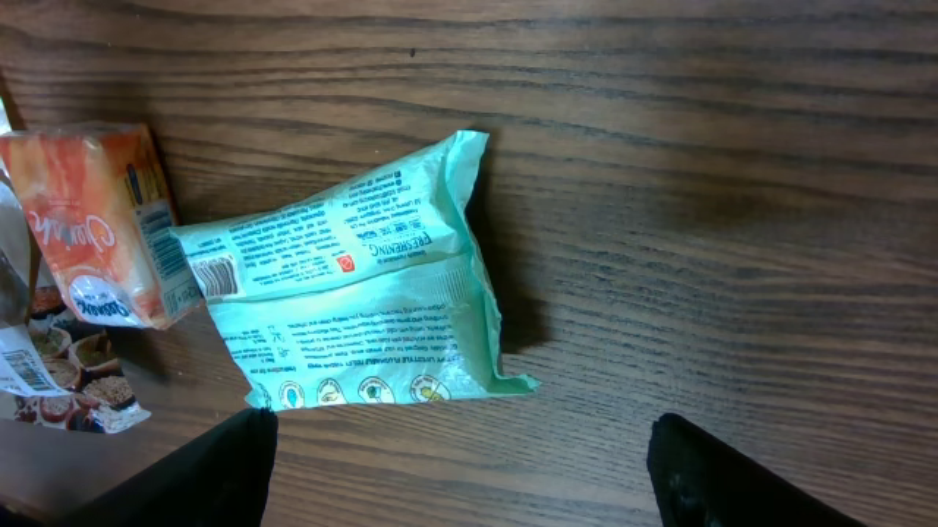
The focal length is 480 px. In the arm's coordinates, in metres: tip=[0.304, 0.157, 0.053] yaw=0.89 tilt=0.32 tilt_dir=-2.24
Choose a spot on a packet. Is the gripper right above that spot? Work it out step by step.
Packet: pixel (343, 278)
Where the gripper would land: (528, 295)
Offset right in the picture: about -0.053 m
Offset up in the picture: about 0.006 m
Picture right, in the arm's axes = (cos(yaw), sin(yaw)) = (cos(0.89), sin(0.89)) = (0.629, 0.777)
Picture up, in the arm's axes = (-sin(yaw), cos(yaw)) = (-0.777, 0.629)
Move = offset right * picture right + offset up * picture up = -0.053 * (0.629, 0.777) + 0.006 * (-0.777, 0.629) = (-0.038, -0.037) m
Goal = tip + move = (0.304, 0.157) + (-0.038, -0.037) = (0.266, 0.120) m
Length of the move = sqrt((-0.038)^2 + (-0.037)^2) = 0.053 m
Lined up (within 0.02 m)? 0.053 >= 0.02, so no
